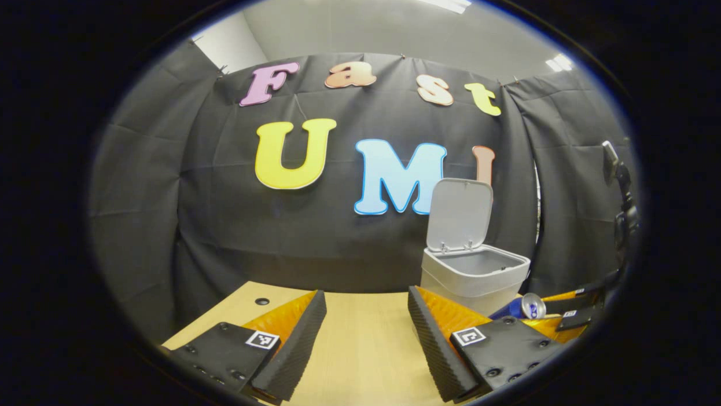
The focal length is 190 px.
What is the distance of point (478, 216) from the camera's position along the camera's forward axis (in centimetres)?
45.8

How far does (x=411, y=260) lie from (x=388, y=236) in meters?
0.16

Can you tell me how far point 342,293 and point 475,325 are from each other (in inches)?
28.26

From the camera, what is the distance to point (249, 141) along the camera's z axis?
0.68 m

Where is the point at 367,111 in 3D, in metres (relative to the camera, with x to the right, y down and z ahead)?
(0.028, -0.460, 0.728)

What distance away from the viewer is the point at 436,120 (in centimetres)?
75.7

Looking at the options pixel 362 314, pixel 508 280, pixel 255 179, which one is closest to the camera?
pixel 508 280

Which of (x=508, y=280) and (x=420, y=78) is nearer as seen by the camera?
(x=508, y=280)

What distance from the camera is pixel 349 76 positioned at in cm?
74.8

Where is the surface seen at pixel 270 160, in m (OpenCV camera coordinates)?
(-0.371, -0.202, 0.685)

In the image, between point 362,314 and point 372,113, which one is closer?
point 362,314

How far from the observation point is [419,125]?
748 mm

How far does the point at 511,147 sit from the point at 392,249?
39.18 inches

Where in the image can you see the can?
(523, 308)

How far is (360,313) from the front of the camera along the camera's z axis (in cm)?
52.6

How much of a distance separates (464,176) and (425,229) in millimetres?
345

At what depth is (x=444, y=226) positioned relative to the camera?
1.481ft

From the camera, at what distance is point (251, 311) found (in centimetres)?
44.9

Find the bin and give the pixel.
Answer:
(474,277)
